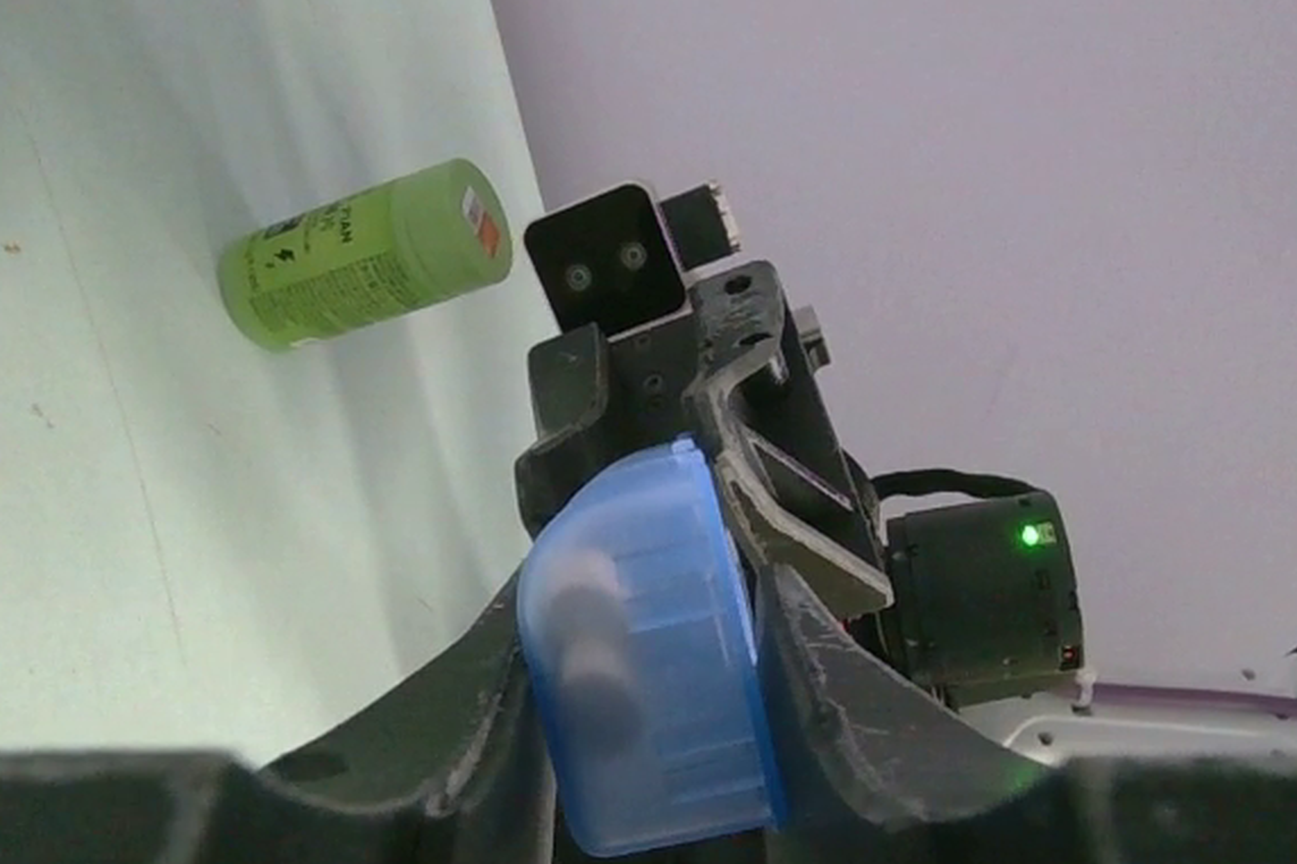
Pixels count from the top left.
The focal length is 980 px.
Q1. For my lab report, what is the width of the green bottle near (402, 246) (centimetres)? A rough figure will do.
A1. 5 centimetres

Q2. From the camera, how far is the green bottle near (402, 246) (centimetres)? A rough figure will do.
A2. 36 centimetres

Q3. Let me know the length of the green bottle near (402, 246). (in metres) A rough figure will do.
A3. 0.12 metres

